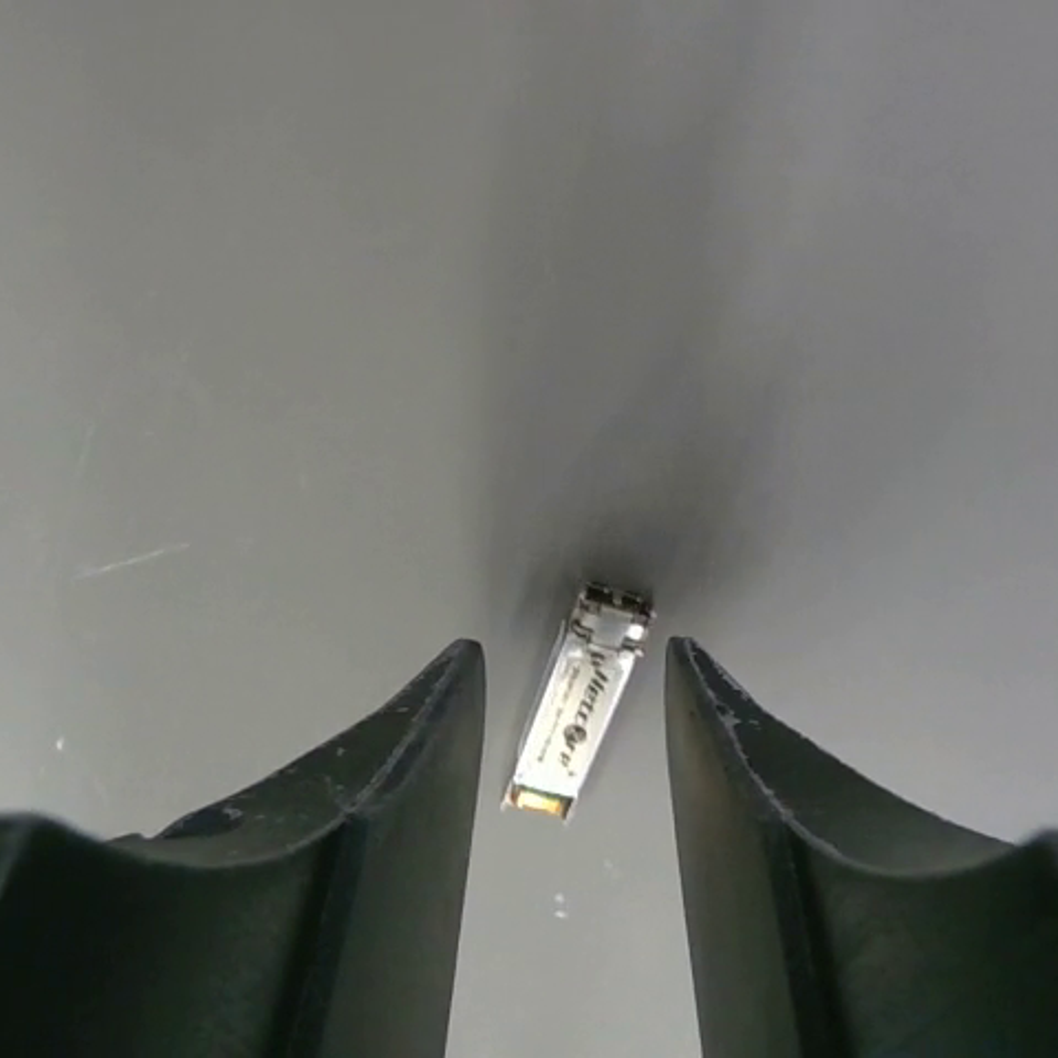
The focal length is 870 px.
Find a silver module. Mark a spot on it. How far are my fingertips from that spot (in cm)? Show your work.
Where the fingertips would meet: pixel (573, 653), depth: about 14.9 cm
Silver module: pixel (602, 638), depth: about 15.3 cm
Ahead = object depth - fingertip depth = 15.3 - 14.9 = 0.4 cm
Right of the fingertips: about 0.5 cm
Down from the fingertips: about -0.2 cm
Straight-line distance = sqrt(ahead^2 + right^2 + down^2) = sqrt(0.4^2 + 0.5^2 + (-0.2)^2) = 0.7 cm
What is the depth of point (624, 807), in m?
0.177
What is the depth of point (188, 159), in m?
0.120
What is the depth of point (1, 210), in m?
0.123
